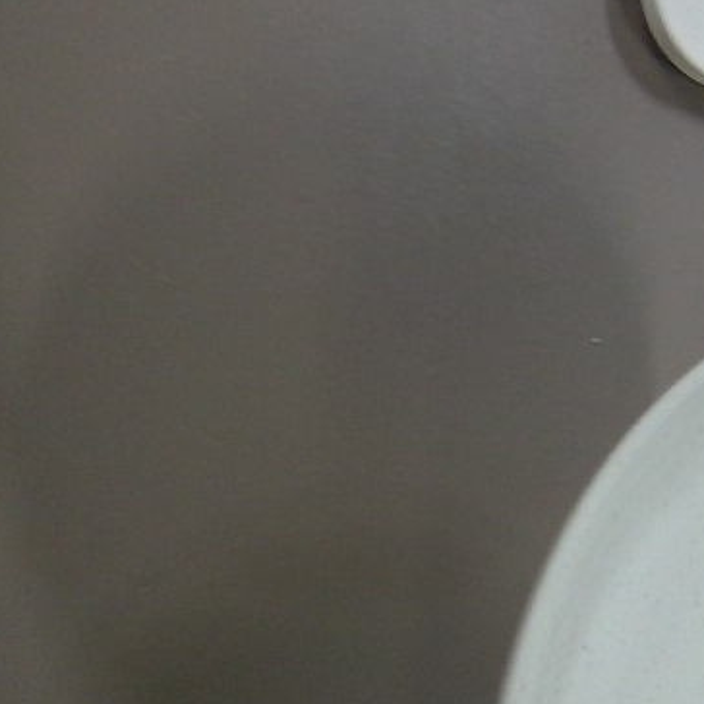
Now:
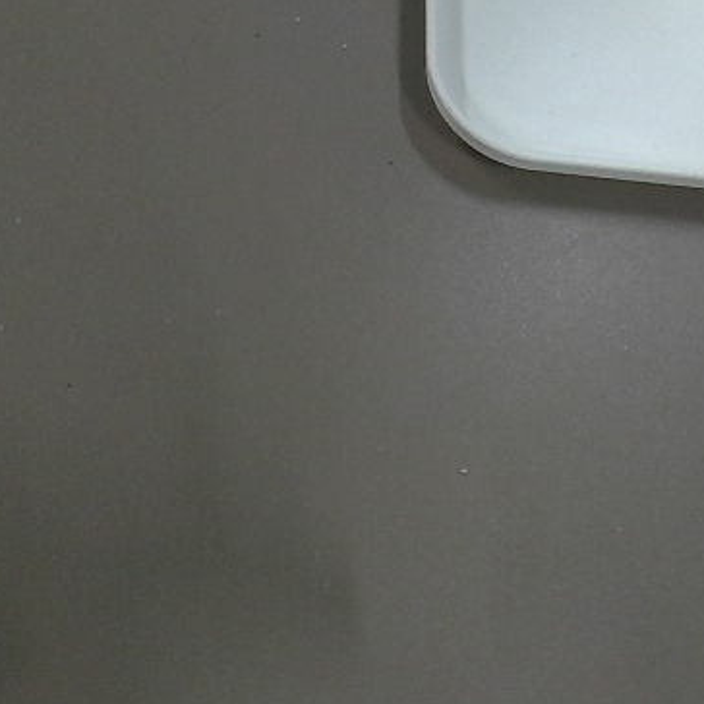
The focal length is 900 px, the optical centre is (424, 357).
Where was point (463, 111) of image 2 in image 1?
[658, 8]
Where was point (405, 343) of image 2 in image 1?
[575, 217]
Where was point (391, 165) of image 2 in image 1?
[590, 45]
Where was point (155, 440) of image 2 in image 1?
[374, 262]
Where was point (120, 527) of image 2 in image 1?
[340, 335]
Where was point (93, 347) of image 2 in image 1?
[331, 163]
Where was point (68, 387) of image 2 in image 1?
[307, 198]
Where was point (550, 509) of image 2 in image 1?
[655, 382]
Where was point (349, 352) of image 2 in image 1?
[532, 216]
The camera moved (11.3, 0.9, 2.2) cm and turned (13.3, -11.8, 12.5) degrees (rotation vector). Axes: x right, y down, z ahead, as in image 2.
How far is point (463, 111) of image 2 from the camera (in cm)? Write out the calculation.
Match in image 1: (658, 8)
Lens distortion: small
Without the rotation = (658, 8) rotated by (-13.3, 11.8, -12.5) degrees = (784, 155)
Disparity in x = 784 - 463 = 321 px
Pixels from centre = 784 - 424 = 360 px
Depth = (focal length × move right - pixels from centre × move ahead) / disparity = (900 × 11.3 - 360 × 2.2) / 321 = (10170 - 792) / 321 = 9378 / 321 = 29.2 cm
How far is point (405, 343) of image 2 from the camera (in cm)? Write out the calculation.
Match in image 1: (575, 217)
Lens distortion: small
Without the rotation = (575, 217) rotated by (-13.3, 11.8, -12.5) degrees = (758, 373)
Disparity in x = 758 - 405 = 353 px
Pixels from centre = 758 - 424 = 334 px
Depth = (focal length × move right - pixels from centre × move ahead) / disparity = (900 × 11.3 - 334 × 2.2) / 353 = (10170 - 734.8) / 353 = 9435.2 / 353 = 26.7 cm
